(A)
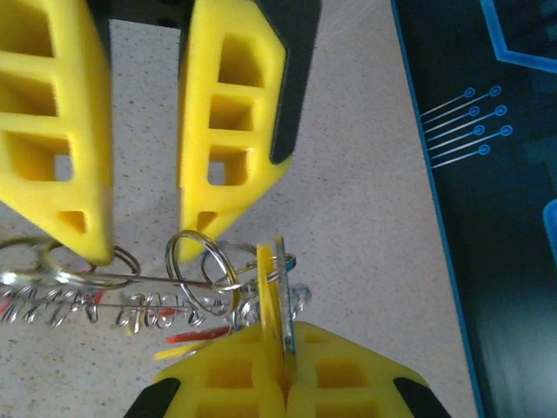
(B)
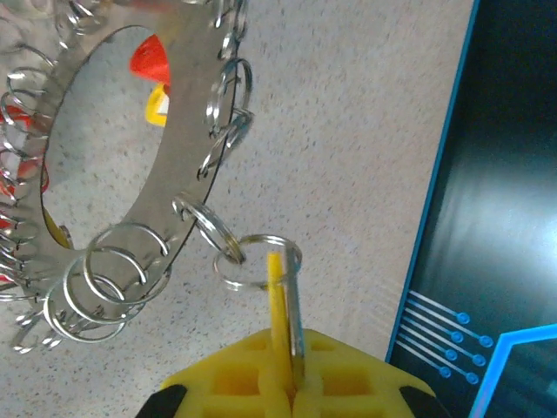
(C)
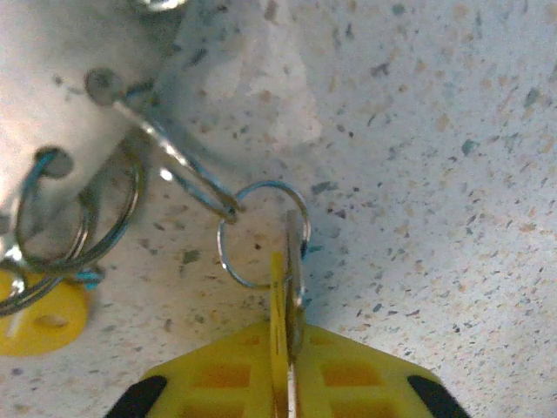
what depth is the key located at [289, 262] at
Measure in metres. 0.078 m
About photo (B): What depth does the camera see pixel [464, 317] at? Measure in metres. 0.534 m
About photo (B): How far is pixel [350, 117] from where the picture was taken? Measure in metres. 0.337 m
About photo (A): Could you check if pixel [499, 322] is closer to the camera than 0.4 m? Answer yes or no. no
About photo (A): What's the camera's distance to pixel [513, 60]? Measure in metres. 0.559 m
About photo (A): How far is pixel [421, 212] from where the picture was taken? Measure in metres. 0.573 m
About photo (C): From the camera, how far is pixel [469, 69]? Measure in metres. 0.067 m
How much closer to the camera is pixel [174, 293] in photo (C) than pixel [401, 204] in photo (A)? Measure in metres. 0.468 m
